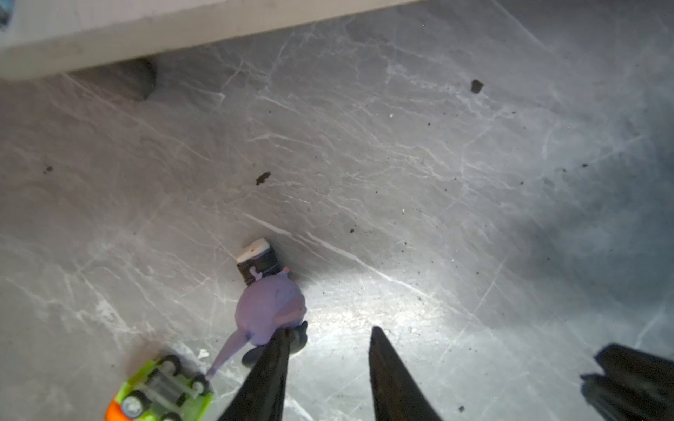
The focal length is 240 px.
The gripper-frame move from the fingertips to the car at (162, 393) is 9.5 centimeters to the left, 6.4 centimeters down and 1.6 centimeters forward.
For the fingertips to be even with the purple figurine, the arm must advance 2.0 centimeters.
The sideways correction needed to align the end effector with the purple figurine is 2.7 centimeters to the left.
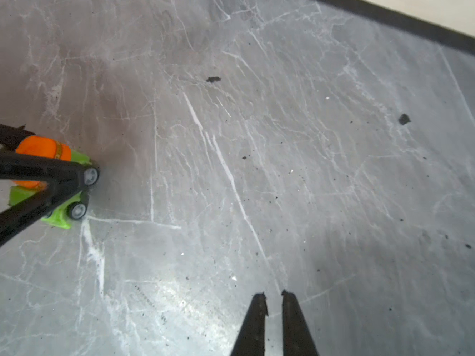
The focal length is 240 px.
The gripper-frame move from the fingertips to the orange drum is 13.7 centimeters to the left, 3.5 centimeters up and 7.1 centimeters forward.
